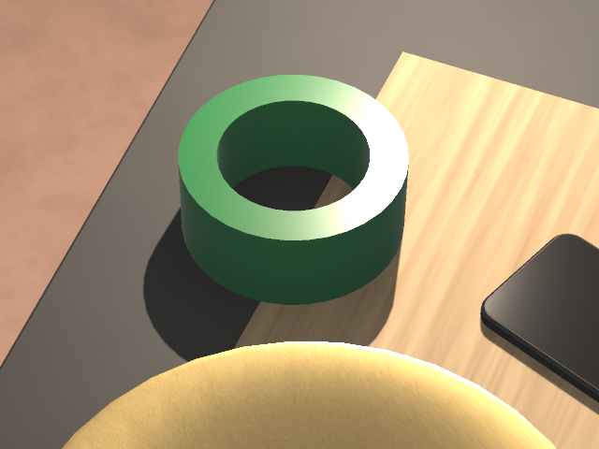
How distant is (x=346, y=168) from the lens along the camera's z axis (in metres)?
1.023

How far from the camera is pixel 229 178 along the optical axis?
3.341ft

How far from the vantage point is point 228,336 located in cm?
96.2

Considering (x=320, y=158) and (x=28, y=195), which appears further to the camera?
(x=28, y=195)

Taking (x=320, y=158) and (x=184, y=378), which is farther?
(x=320, y=158)

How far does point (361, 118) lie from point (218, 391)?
16.5 cm

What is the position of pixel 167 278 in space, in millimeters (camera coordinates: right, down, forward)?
(-66, 27, 987)

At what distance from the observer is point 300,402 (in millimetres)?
922

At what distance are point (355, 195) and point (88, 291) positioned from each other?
14.2cm

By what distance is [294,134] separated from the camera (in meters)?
1.021

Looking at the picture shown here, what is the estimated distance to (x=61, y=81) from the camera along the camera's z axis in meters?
2.073

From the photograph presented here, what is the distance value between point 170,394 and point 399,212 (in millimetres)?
149

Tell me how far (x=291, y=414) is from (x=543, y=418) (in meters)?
0.119

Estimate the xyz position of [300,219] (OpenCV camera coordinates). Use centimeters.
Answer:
(0.1, -0.2, 94.9)

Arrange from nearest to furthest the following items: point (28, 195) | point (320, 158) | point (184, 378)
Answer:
point (184, 378), point (320, 158), point (28, 195)

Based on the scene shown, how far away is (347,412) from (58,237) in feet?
3.422

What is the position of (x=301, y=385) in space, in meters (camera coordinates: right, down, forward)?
(0.001, 0.076, 0.926)

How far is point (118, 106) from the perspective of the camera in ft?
6.722

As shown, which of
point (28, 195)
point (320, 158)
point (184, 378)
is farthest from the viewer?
point (28, 195)

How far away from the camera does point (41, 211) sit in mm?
1949

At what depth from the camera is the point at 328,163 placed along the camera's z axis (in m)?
1.030

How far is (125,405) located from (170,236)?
4.76 inches

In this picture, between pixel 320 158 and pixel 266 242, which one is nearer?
pixel 266 242
